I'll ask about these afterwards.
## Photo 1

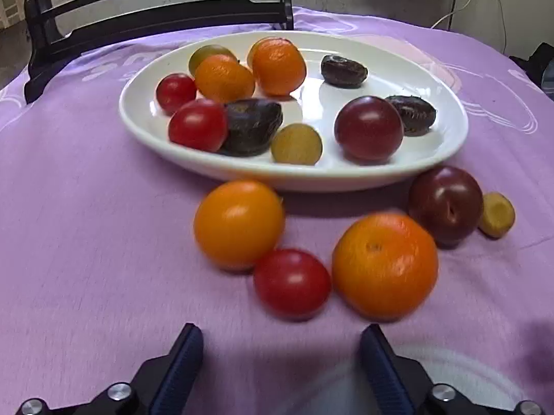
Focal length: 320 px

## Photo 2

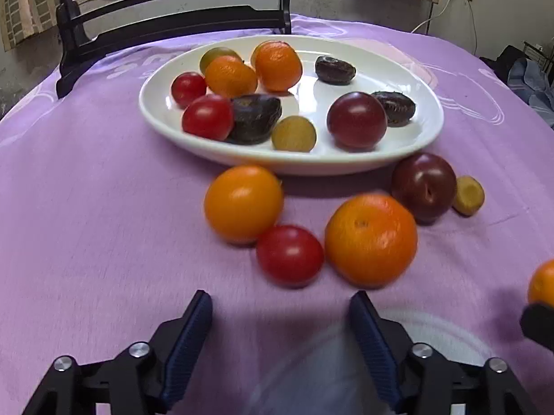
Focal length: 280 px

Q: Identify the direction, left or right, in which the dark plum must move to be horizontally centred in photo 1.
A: left
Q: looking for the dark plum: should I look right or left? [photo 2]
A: right
